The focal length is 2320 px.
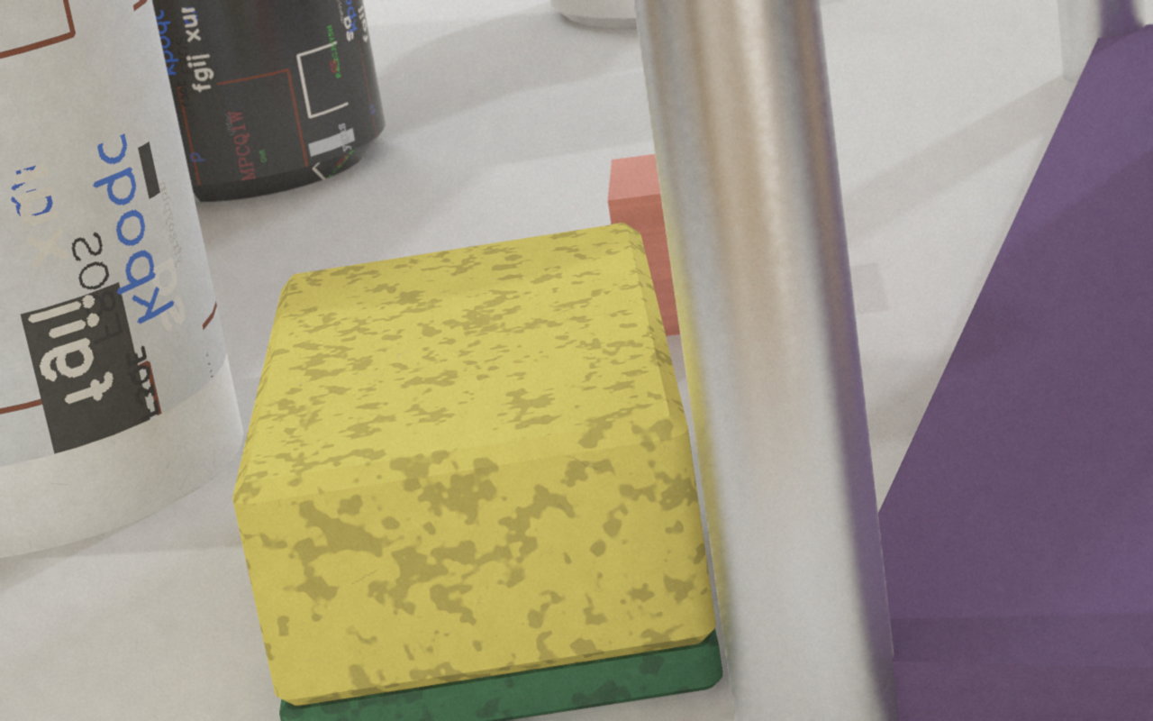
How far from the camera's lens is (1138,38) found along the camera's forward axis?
51.6 centimetres

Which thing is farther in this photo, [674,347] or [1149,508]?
[674,347]

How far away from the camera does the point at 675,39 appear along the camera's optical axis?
9.36 inches

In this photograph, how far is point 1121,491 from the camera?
30.1cm

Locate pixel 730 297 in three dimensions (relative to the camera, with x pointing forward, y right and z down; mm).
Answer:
(246, 16, -7)

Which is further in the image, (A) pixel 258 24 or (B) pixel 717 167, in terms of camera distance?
(A) pixel 258 24

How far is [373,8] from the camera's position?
735mm

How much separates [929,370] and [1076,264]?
0.031m

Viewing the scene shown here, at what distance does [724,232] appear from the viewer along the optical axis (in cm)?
24.3

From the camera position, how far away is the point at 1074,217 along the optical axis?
0.407m

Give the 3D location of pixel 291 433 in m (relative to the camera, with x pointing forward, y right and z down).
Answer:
(0.292, -0.036, 0.009)

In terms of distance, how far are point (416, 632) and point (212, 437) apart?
0.107m

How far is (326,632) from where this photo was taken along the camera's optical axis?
0.284 metres

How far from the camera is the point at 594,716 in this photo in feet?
0.945

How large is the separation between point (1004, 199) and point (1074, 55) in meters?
0.084

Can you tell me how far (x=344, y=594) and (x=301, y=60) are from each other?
26.9 centimetres

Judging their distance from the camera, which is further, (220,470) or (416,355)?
(220,470)
